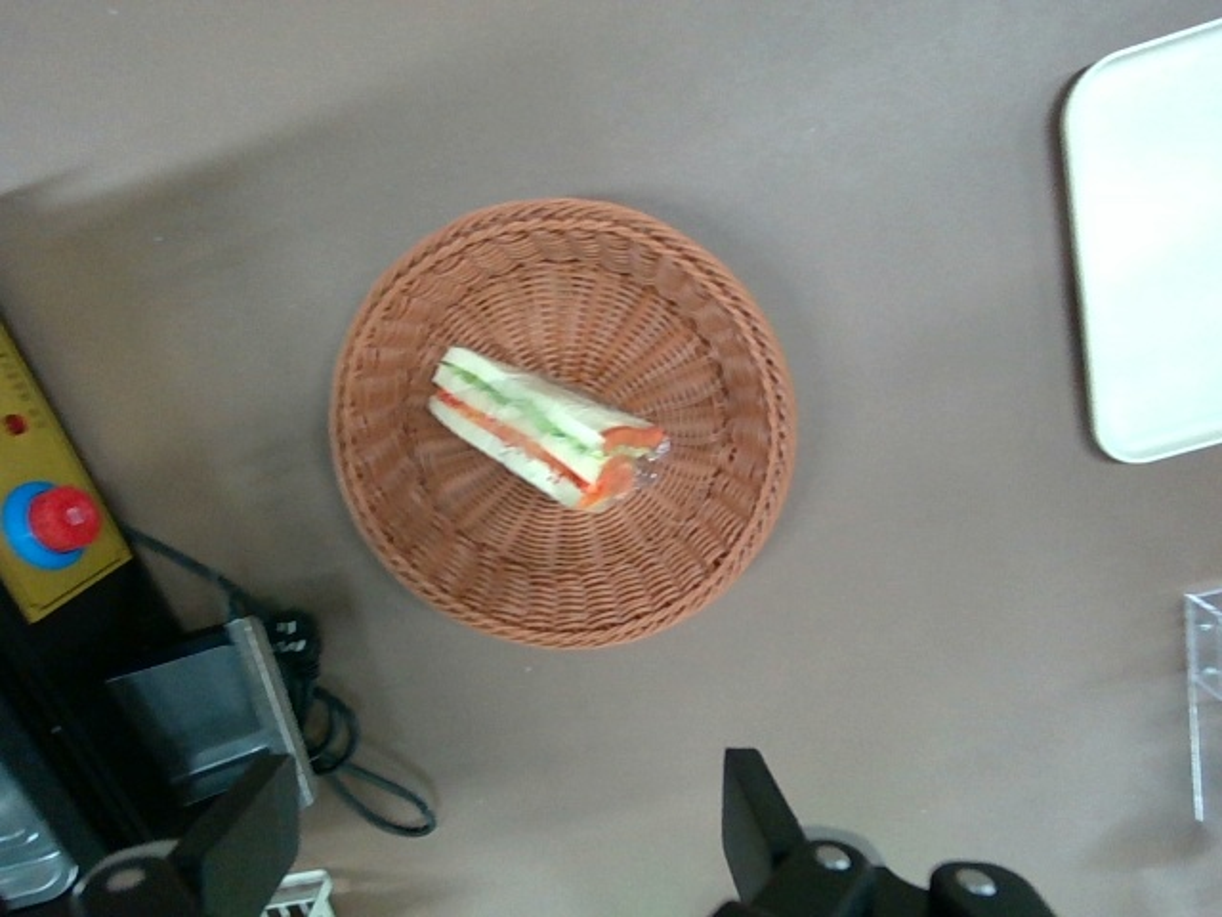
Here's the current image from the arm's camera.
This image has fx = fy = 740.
Operator: Could the gripper sweep through the whole left half of the photo and hit the part of the round reddish-brown basket at (384, 497)?
Robot: yes
Operator: With only a small cloth at hand, which would be harder to cover completely, the red button at (56, 522) or the round reddish-brown basket at (384, 497)?
Robot: the round reddish-brown basket
Operator: Scanning the picture left to right like English text, which would you reach first, the sandwich or the red button at (56, 522)?
Robot: the red button
Operator: Pushing the sandwich over toward the red button at (56, 522): right or left, camera view?
Robot: left
